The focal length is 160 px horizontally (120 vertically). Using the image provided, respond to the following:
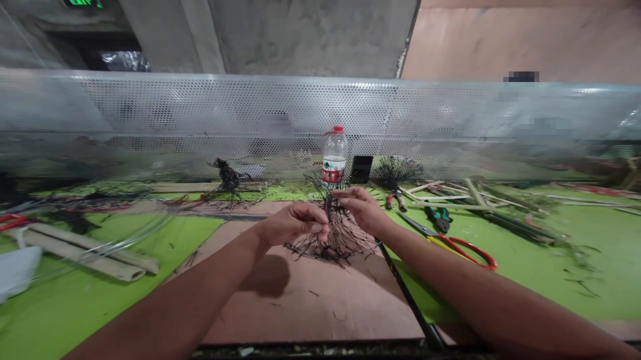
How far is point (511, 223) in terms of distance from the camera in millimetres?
455

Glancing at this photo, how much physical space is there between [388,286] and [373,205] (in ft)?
0.610

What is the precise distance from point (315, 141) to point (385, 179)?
1.922 ft

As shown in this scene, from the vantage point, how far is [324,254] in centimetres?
33.9

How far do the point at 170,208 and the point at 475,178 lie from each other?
1393 millimetres

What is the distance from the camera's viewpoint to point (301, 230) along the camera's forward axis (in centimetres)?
25.0

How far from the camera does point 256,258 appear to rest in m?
0.259

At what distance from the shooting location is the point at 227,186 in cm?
56.8

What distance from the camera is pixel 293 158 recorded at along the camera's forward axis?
1.076 meters

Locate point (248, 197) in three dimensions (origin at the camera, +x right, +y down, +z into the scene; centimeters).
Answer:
(-26.1, 8.3, 58.7)

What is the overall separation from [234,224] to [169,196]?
0.377 metres

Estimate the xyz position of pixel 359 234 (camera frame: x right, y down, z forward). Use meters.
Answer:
(0.103, 0.182, 0.402)

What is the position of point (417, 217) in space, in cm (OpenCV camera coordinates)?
(30.3, 14.9, 48.1)

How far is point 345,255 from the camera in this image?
0.337m

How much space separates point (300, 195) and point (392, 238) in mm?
392

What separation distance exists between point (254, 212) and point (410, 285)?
45.2 cm

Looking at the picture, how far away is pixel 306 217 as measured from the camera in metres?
0.276

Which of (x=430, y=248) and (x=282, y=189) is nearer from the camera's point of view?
(x=430, y=248)

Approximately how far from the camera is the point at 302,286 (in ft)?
0.907
